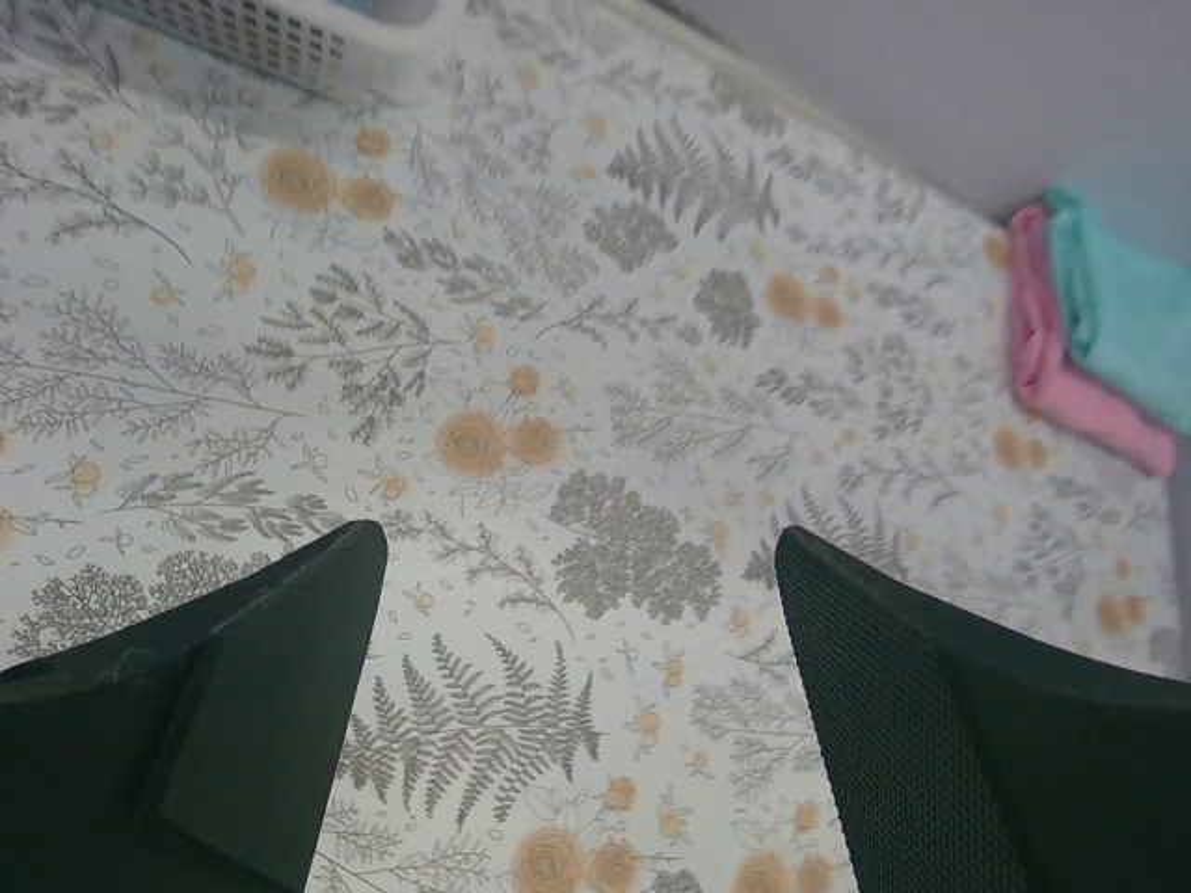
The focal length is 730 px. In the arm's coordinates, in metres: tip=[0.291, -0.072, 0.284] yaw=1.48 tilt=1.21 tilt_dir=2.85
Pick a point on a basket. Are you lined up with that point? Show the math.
Basket: at (280, 38)
Where the gripper would land if it went straight down: (345, 615)
Error right in the image ≈ -0.070 m
Error up in the image ≈ 0.285 m
Image right, in the arm's axes = (cos(yaw), sin(yaw)) = (cos(1.48), sin(1.48)) = (0.091, 0.996)
Image up, in the arm's axes = (-sin(yaw), cos(yaw)) = (-0.996, 0.091)
Move = error right × image right + error up × image up = -0.070 × (0.091, 0.996) + 0.285 × (-0.996, 0.091) = (-0.290, -0.044) m
Target = tip + move = (0.291, -0.072) + (-0.290, -0.044) = (0.001, -0.116) m
Length of the move = √((-0.290)² + (-0.044)²) = 0.293 m
Lined up (within 0.02 m)? 0.293 ≥ 0.02, so no
